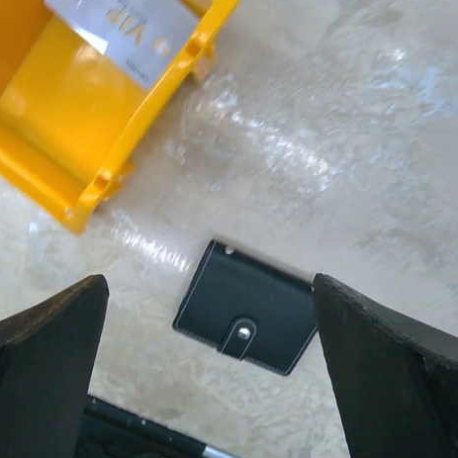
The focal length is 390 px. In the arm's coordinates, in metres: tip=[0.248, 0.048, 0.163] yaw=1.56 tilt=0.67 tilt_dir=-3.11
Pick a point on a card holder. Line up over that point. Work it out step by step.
Card holder: at (245, 309)
Spot straight below the gripper: (217, 218)
Offset right in the picture ~ 0.023 m
Offset up in the picture ~ -0.067 m
Picture right, in the arm's axes = (cos(yaw), sin(yaw)) = (cos(1.56), sin(1.56)) = (0.011, 1.000)
Picture up, in the arm's axes = (-sin(yaw), cos(yaw)) = (-1.000, 0.011)
Move = offset right * picture right + offset up * picture up = 0.023 * (0.011, 1.000) + (-0.067) * (-1.000, 0.011) = (0.067, 0.022) m
Target = tip + move = (0.248, 0.048) + (0.067, 0.022) = (0.315, 0.070) m
Length of the move = sqrt(0.067**2 + 0.022**2) = 0.071 m
Lined up before moving (within 0.02 m)? 0.071 >= 0.02, so no
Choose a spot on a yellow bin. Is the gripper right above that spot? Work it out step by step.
Yellow bin: at (19, 91)
Spot straight below the gripper: (217, 218)
Offset right in the picture ~ -0.142 m
Offset up in the picture ~ 0.093 m
Picture right, in the arm's axes = (cos(yaw), sin(yaw)) = (cos(1.56), sin(1.56)) = (0.011, 1.000)
Picture up, in the arm's axes = (-sin(yaw), cos(yaw)) = (-1.000, 0.011)
Move = offset right * picture right + offset up * picture up = -0.142 * (0.011, 1.000) + 0.093 * (-1.000, 0.011) = (-0.095, -0.141) m
Target = tip + move = (0.248, 0.048) + (-0.095, -0.141) = (0.153, -0.093) m
Length of the move = sqrt((-0.095)**2 + (-0.141)**2) = 0.170 m
Lined up (within 0.02 m)? 0.170 >= 0.02, so no
